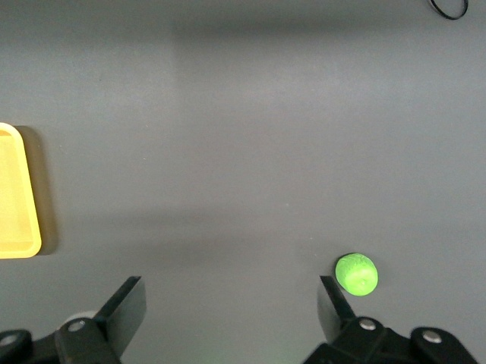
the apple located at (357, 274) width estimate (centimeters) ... 7.5
